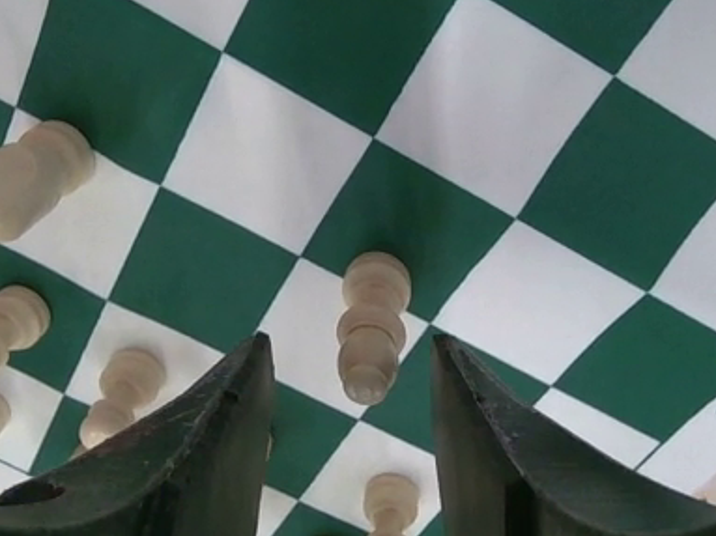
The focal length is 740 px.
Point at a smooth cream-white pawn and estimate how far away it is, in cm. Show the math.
Location: (376, 286)
Endpoints: (339, 324), (404, 332)
Size in the image = √((404 - 339)² + (332 - 324)²) = 65 px
Physical size ≈ 1.4 cm
Depth = focal length × physical size / size in the image = 740 × 1.4 / 65 = 15.9 cm
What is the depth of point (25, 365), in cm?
20.2
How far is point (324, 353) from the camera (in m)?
0.193
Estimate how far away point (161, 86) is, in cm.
16.1
